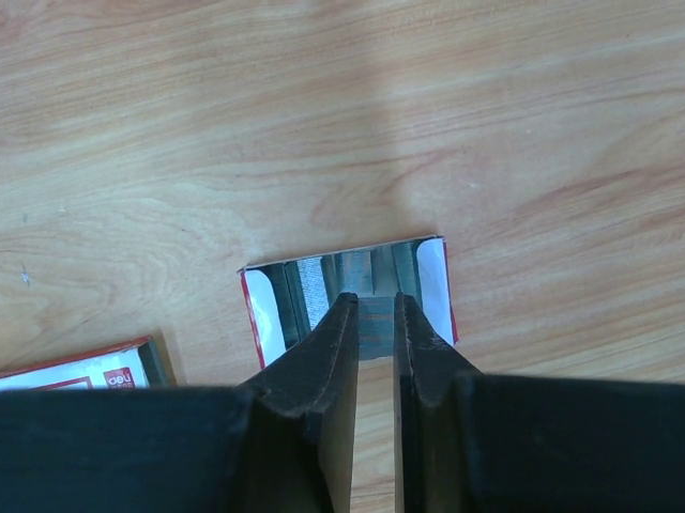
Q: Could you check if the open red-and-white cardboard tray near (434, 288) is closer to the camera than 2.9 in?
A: no
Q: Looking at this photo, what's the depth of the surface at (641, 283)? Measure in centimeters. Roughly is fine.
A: 16 cm
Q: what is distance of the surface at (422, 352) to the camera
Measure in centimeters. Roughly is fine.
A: 10 cm
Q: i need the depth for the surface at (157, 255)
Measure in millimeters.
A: 168 mm
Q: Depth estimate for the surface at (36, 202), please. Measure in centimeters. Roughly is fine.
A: 17 cm
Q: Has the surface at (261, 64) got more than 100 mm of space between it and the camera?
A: yes
